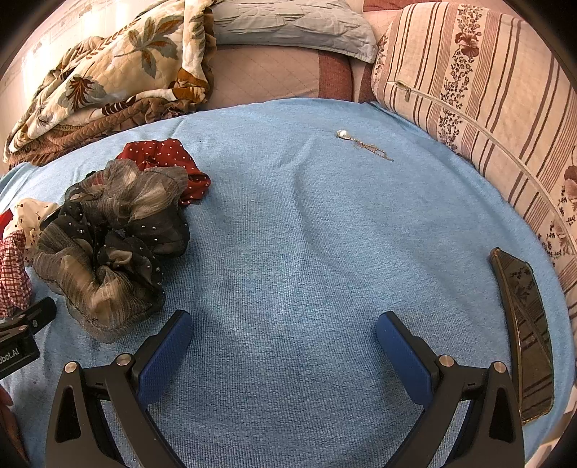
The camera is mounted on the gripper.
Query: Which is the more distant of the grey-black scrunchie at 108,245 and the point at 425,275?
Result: The point at 425,275 is further away.
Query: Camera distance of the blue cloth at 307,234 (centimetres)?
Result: The depth is 14.9 cm.
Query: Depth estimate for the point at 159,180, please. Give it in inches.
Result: The point at 159,180 sits about 4.0 in away.
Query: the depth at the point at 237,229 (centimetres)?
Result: Estimated at 15.0 cm.
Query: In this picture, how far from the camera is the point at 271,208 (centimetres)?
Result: About 16.5 cm.
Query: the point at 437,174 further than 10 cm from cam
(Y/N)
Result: Y
